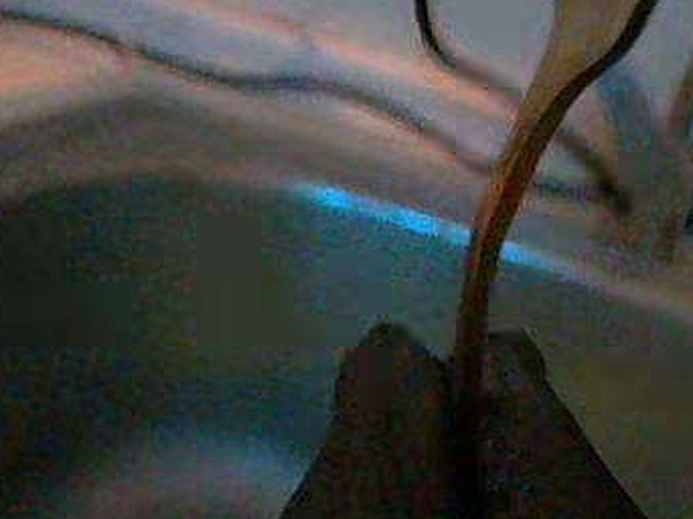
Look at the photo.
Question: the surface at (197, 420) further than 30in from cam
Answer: No

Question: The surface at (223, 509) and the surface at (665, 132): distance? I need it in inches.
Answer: Around 10.3in

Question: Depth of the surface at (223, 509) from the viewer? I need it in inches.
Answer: Around 15.2in

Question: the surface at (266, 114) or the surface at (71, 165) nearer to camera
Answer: The surface at (71, 165)

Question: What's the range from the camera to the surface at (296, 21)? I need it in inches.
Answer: Around 17.8in

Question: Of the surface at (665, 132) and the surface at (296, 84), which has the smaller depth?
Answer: The surface at (665, 132)

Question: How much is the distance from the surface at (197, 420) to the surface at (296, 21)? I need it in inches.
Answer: Around 8.7in

